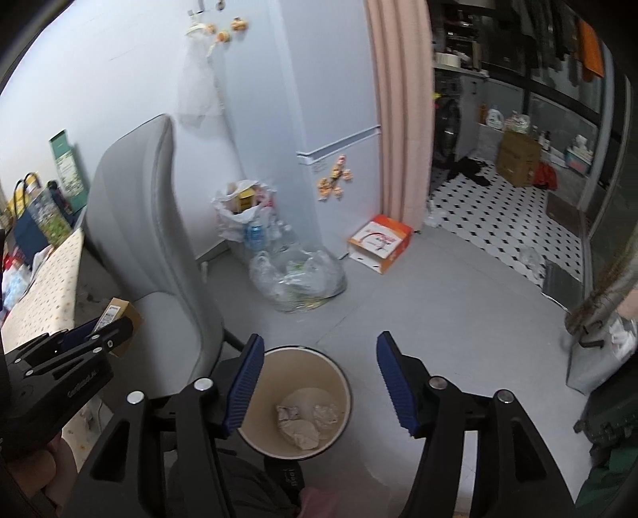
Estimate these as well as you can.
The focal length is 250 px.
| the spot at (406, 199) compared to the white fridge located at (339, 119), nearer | The white fridge located at (339, 119). |
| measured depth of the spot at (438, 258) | 114.2 centimeters. |
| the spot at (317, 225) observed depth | 98.6 centimeters. |
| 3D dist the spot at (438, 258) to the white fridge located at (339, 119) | 81.2 centimeters. |
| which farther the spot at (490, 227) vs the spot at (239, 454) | The spot at (490, 227). |
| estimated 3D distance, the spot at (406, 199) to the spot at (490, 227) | 66.5 centimeters. |
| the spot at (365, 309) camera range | 101.7 centimeters. |
